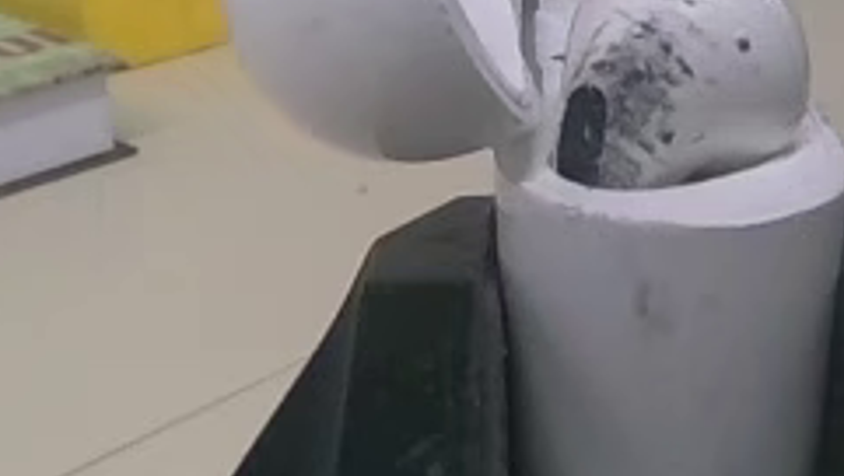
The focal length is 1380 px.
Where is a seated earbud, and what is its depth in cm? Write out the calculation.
Location: (688, 47)
Edges: (565, 63), (807, 63)
Apparent span = 807 - 565 = 242 px
Actual span ~ 1.3 cm
Depth = focal length * actual span / apparent span = 1380 * 1.3 / 242 = 7.4 cm
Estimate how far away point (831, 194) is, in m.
0.07
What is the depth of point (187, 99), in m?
0.52
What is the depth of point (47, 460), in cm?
29.8
